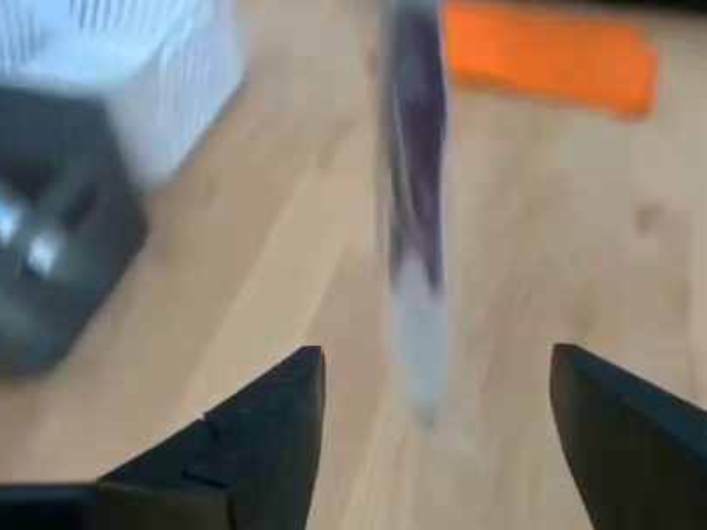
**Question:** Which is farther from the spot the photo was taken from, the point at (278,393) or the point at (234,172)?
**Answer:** It would be the point at (234,172).

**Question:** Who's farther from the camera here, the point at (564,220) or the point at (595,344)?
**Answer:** The point at (564,220) is farther.

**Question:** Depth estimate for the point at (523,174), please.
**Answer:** About 34.8 centimetres from the camera.

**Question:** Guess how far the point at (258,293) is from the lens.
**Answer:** The camera is 31.5 centimetres from the point at (258,293).

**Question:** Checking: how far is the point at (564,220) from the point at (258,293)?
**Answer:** approx 18.0 centimetres

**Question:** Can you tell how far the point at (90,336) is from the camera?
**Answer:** The point at (90,336) sits about 30.9 centimetres away.

